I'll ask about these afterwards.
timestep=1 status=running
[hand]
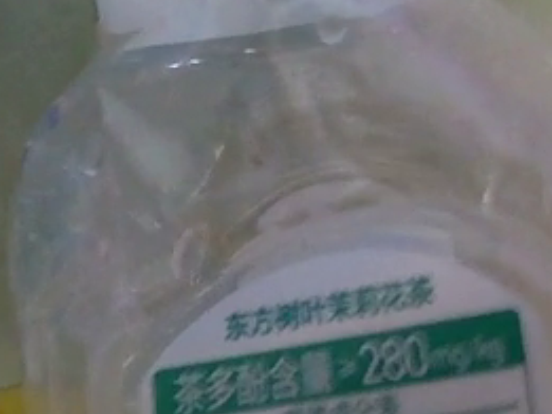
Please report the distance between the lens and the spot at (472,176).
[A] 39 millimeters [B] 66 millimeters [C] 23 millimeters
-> B
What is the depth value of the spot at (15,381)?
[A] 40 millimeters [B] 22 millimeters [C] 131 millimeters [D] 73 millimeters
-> C
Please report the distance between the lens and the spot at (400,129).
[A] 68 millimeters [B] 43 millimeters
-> A
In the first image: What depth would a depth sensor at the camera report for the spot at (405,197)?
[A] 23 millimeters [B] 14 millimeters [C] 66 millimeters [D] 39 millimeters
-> C
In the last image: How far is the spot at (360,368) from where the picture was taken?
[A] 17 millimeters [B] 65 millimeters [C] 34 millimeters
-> B
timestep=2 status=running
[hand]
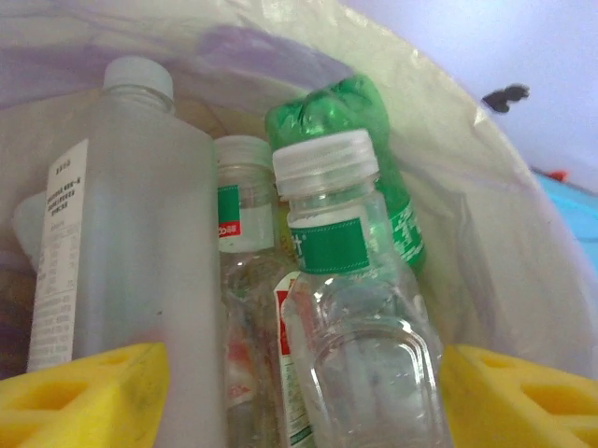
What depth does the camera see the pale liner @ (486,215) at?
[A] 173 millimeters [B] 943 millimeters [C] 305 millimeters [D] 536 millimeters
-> A
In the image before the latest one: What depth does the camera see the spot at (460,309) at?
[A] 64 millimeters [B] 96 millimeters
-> A
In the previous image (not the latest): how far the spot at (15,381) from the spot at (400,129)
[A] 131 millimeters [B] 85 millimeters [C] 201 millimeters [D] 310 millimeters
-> B
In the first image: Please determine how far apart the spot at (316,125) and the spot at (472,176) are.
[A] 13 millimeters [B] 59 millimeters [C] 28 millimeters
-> A
